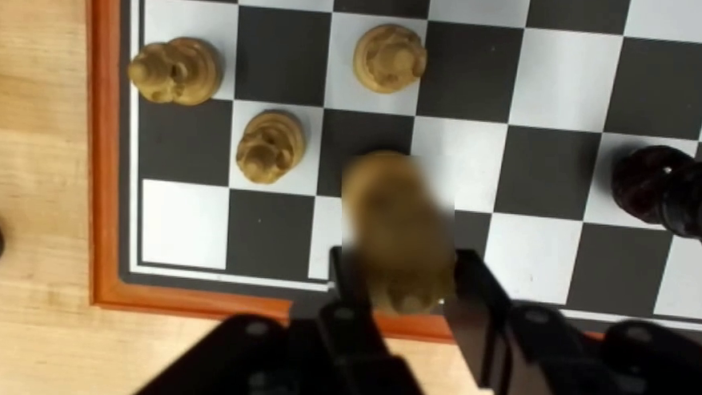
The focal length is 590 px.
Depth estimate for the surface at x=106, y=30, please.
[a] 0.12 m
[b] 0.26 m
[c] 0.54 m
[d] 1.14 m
b
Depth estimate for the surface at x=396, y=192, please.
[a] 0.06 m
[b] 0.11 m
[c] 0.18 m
c
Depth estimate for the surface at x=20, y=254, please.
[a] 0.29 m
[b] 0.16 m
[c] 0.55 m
a
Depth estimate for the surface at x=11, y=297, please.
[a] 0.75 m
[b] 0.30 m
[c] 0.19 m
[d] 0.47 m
b
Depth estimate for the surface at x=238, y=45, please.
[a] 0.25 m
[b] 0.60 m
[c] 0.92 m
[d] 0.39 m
a
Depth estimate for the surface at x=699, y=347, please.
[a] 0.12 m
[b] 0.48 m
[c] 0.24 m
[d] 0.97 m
a
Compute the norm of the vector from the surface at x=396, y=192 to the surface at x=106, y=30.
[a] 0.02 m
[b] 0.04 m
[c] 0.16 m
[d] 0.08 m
c
